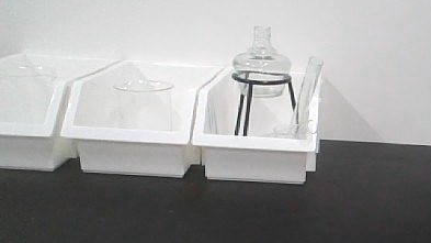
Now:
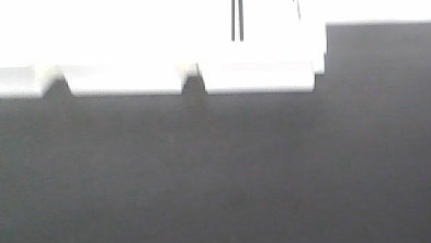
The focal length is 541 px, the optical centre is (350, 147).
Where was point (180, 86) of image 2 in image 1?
[182, 171]
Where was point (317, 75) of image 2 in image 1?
[308, 172]
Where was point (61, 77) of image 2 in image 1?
[74, 158]
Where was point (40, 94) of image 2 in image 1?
[52, 168]
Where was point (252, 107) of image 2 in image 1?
[247, 192]
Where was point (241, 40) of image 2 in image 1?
[244, 135]
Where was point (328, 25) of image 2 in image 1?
[322, 140]
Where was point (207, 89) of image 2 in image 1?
[207, 175]
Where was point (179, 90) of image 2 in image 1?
[181, 174]
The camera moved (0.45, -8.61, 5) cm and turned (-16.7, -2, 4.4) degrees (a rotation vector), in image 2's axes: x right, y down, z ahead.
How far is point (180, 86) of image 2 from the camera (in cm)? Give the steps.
In image 1: (182, 171)
Lens distortion: small
Without the rotation = (182, 171) rotated by (16.7, 2, -4.4) degrees = (195, 24)
Parallax in y = 24 - 86 = -62 px
Pixels from centre = 24 - 147 = -123 px
Depth = (focal length * move down - pixels from centre * move ahead) / parallax = (541 * (-8.61) - (-123) * 5) / (-62) = (-4658.01 - (-615)) / (-62) = -4043.01 / (-62) = 65.2 cm
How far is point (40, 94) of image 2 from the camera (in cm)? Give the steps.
In image 1: (52, 168)
Lens distortion: small
Without the rotation = (52, 168) rotated by (16.7, 2, -4.4) degrees = (65, 31)
Parallax in y = 31 - 94 = -63 px
Pixels from centre = 31 - 147 = -116 px
Depth = (focal length * move down - pixels from centre * move ahead) / parallax = (541 * (-8.61) - (-116) * 5) / (-63) = (-4658.01 - (-580)) / (-63) = -4078.01 / (-63) = 64.7 cm
